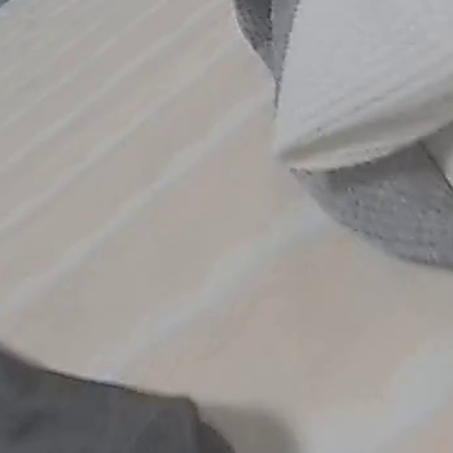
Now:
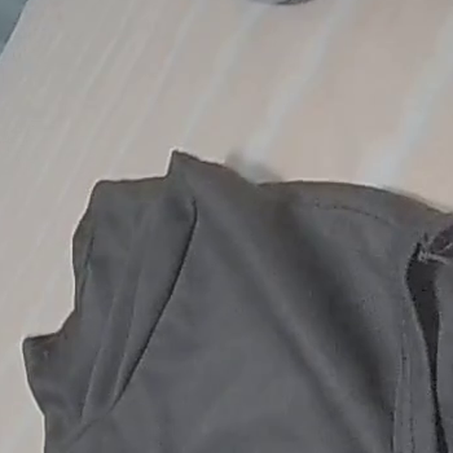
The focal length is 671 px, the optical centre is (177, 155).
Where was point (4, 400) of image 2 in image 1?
out of view
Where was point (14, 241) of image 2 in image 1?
out of view
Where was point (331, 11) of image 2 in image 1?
out of view
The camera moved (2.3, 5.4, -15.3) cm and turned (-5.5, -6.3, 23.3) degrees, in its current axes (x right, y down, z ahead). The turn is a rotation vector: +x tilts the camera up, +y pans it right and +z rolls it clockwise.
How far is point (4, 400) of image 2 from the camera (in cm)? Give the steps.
Same point in image 1: out of view, so can't triangulate
Depth ~ 44.9 cm
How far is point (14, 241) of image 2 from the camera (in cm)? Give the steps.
Same point in image 1: out of view, so can't triangulate
Depth ~ 59.0 cm
